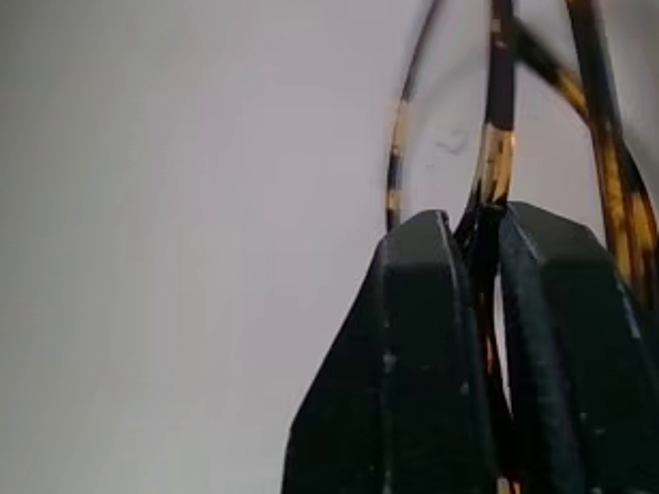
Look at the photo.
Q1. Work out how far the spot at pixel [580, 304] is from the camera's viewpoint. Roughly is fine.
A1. 72 mm

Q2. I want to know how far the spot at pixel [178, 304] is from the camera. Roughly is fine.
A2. 142 mm

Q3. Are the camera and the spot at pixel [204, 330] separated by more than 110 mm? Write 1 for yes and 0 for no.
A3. 1

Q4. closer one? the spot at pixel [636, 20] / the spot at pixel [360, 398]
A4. The spot at pixel [360, 398]

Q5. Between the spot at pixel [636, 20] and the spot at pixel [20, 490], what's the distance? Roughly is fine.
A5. 131 mm

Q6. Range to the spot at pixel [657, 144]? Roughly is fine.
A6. 139 mm

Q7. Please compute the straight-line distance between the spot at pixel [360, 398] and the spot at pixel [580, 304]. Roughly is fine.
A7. 21 mm

